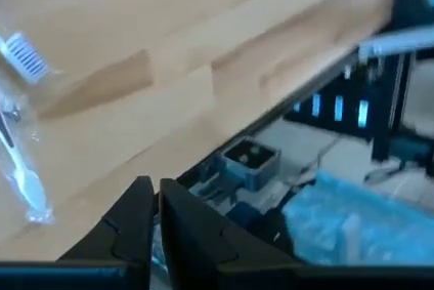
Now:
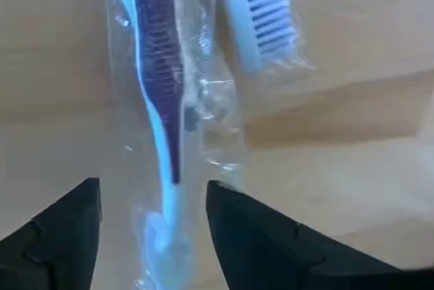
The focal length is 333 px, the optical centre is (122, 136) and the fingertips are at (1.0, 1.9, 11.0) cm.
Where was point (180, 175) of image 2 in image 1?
[13, 143]
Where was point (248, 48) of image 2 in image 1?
[25, 74]
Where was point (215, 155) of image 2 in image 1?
[28, 131]
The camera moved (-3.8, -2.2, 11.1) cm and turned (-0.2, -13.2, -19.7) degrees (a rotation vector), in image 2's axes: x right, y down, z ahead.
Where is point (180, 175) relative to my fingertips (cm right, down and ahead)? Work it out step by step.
Same point in image 1: (13, 143)
Lens distortion: small
Corrected for the turn = (13, 143) rotated by (0.2, 13.2, 19.7) degrees = (96, 119)
Parallax in x = 96 - 180 = -84 px
Pixels from centre = 96 - 122 = -26 px
Depth = (focal length * move right - pixels from centre * move ahead) / parallax = (333 * (-3.8) - (-26) * 11.1) / (-84) = (-1265.4 - (-288.6)) / (-84) = -976.8 / (-84) = 11.6 cm
Right of the camera = (x - centre x) * depth / focal length = (180 - 122) * 11.6 / 333 = 2.0 cm
Down from the camera = (y - centre y) * depth / focal length = (175 - 136) * 11.6 / 333 = 1.4 cm
Offset = (right, down, depth) - fingertips = (2.0, 1.4, 11.6) - (1.0, 1.9, 11.0) = (1.0, -0.5, 0.6) cm
Would the fingertips close on that exact spot? maybe
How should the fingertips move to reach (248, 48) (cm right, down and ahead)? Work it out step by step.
Same point in image 1: (25, 74)
Lens distortion: small
Corrected for the turn = (25, 74) rotated by (0.2, 13.2, 19.7) degrees = (128, 59)
Parallax in x = 128 - 248 = -120 px
Pixels from centre = 128 - 122 = 6 px
Depth = (focal length * move right - pixels from centre * move ahead) / parallax = (333 * (-3.8) - 6 * 11.1) / (-120) = (-1265.4 - 66.6) / (-120) = -1332 / (-120) = 11.1 cm
Right of the camera = (x - centre x) * depth / focal length = (248 - 122) * 11.1 / 333 = 4.2 cm
Down from the camera = (y - centre y) * depth / focal length = (48 - 136) * 11.1 / 333 = -2.9 cm
Offset = (right, down, depth) - fingertips = (4.2, -2.9, 11.1) - (1.0, 1.9, 11.0) = (3.2, -4.8, 0.1) cm
Would the fingertips close on that exact spot? no
